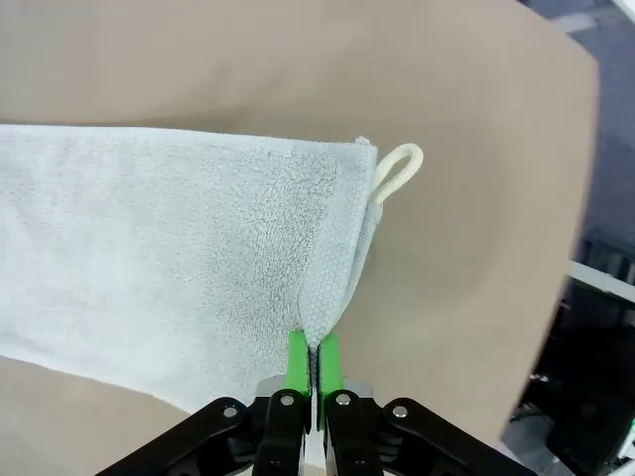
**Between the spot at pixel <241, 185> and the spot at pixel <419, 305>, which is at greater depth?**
the spot at pixel <419, 305>

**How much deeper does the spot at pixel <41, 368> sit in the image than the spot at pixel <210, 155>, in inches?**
1.8 inches

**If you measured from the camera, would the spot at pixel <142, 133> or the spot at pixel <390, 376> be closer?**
the spot at pixel <142, 133>

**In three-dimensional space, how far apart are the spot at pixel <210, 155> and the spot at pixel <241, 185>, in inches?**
1.0 inches

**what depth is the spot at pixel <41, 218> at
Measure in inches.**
7.2 inches

